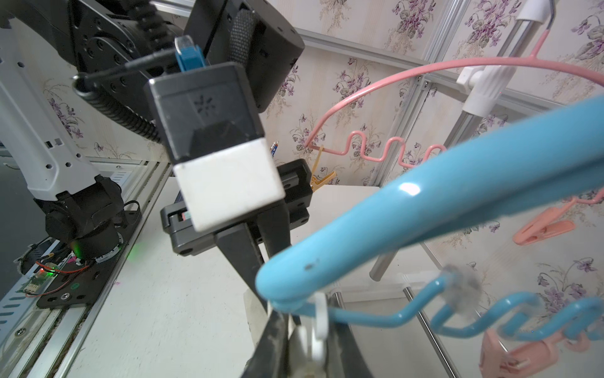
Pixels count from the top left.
(1) How far away from the viewer does the spot at (351, 339) sit?
Solution: 2.7 inches.
(2) How far away from the viewer does the spot at (369, 51) sit?
Solution: 22.6 inches.
(3) How far away from the viewer does the spot at (501, 69) sit?
Solution: 8.4 inches.
